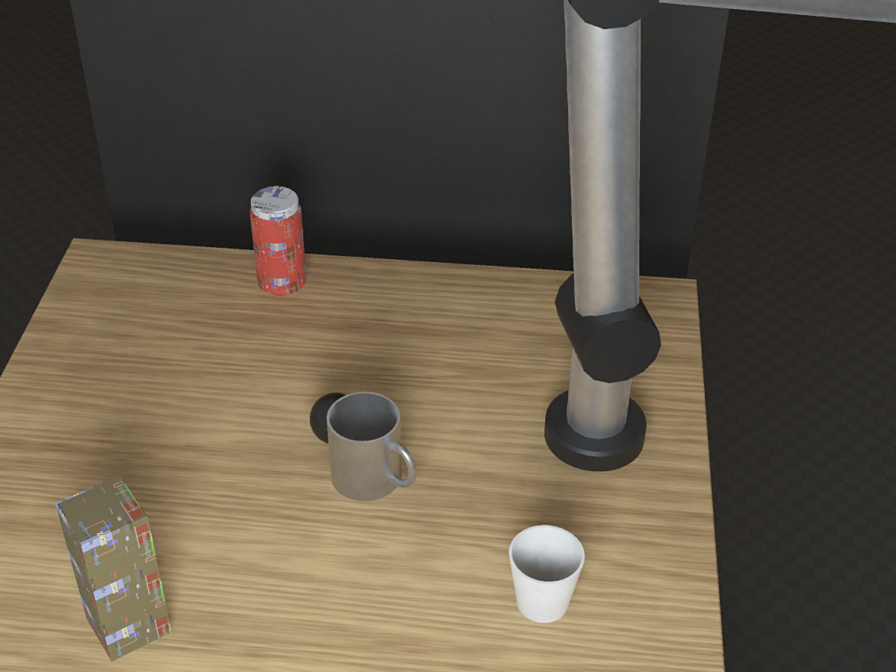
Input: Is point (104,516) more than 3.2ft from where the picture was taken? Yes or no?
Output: Yes
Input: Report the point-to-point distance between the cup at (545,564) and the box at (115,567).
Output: Around 1.6ft
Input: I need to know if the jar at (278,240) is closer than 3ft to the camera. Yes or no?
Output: No
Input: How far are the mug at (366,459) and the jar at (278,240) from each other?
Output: Around 1.4ft
